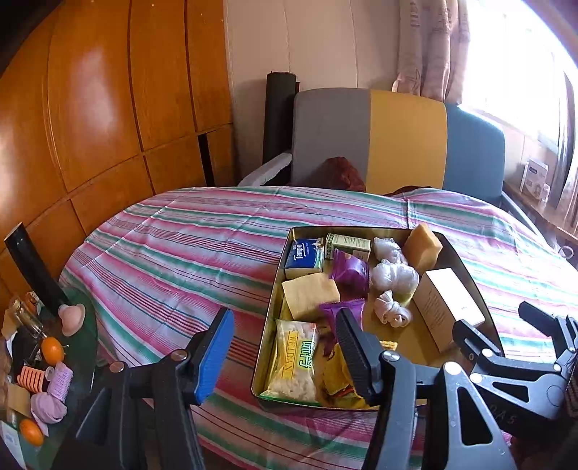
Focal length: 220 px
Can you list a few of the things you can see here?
Tray of packets and blocks, striped cloth, robot arms, chair, curtains
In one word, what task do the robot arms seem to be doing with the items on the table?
Sorting
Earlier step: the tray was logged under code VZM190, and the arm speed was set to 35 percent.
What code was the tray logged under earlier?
VZM190
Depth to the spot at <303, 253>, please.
13.3in.
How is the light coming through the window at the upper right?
Very bright, washed out
